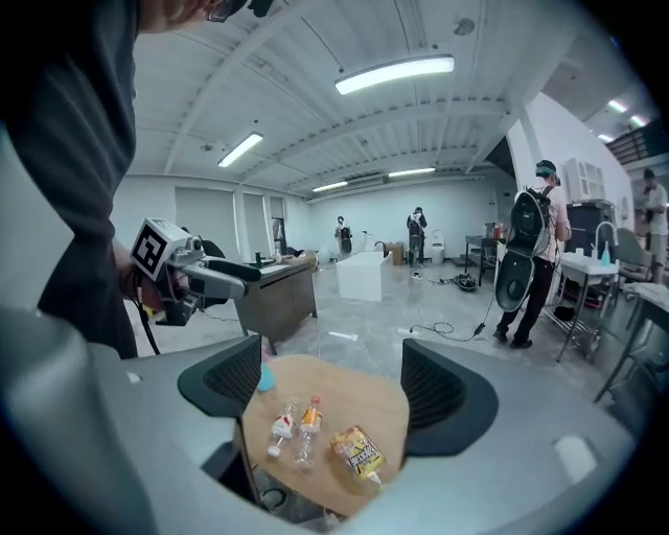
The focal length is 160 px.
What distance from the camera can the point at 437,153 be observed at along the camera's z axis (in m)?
2.564

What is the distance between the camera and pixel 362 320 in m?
1.818

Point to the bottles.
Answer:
[306, 425]

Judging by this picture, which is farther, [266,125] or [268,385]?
[266,125]

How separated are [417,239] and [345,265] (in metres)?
2.380

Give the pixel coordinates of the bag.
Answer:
(358,454)

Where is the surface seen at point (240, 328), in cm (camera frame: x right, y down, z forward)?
(-117.2, 85.4, 179.6)

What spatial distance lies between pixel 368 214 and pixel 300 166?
107.02 inches

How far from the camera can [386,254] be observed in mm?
2777

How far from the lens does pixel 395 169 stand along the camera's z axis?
3742 millimetres

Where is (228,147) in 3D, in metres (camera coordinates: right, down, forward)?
(-1.868, -2.088, 2.180)

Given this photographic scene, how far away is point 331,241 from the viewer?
601.4 cm

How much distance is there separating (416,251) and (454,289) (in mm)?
1733

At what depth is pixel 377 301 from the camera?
7.432ft

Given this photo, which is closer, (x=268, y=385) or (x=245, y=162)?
(x=268, y=385)

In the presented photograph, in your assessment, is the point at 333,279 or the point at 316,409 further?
the point at 333,279

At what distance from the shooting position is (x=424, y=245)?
453.8 centimetres

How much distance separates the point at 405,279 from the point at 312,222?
14.319 ft

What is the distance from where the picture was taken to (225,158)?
2.051 meters
